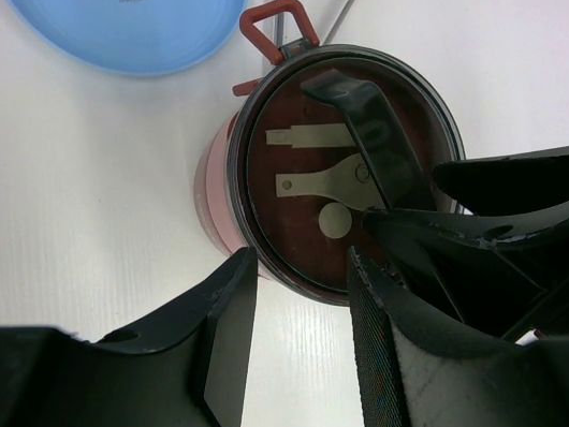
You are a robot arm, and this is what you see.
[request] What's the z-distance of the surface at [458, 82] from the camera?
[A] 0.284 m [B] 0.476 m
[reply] B
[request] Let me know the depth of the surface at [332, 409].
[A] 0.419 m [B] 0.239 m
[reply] A
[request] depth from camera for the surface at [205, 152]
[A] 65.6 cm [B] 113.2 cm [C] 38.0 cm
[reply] C
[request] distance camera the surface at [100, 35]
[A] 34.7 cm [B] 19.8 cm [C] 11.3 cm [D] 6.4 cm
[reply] A
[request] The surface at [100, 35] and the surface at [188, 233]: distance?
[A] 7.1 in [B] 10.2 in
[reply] A
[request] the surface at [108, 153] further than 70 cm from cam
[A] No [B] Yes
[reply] A
